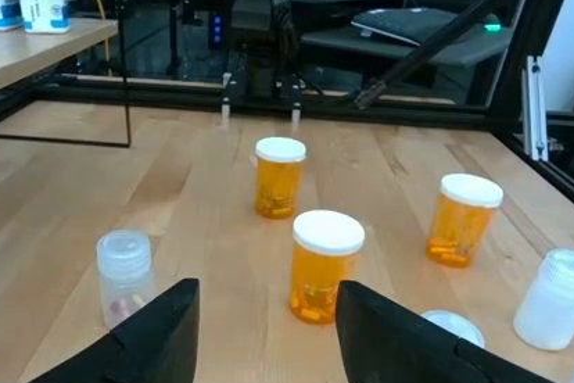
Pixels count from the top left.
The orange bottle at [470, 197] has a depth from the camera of 34 cm.
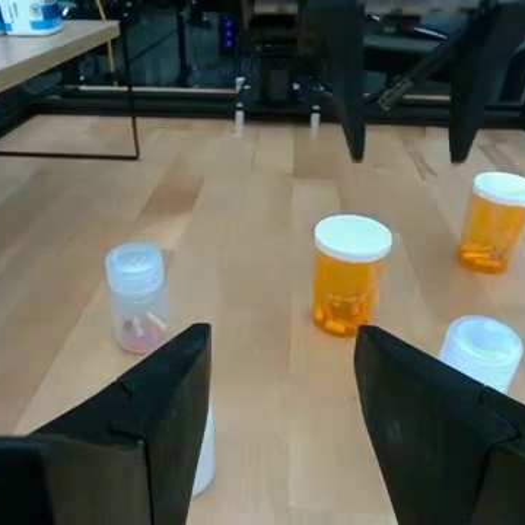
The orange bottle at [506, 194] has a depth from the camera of 33 cm.
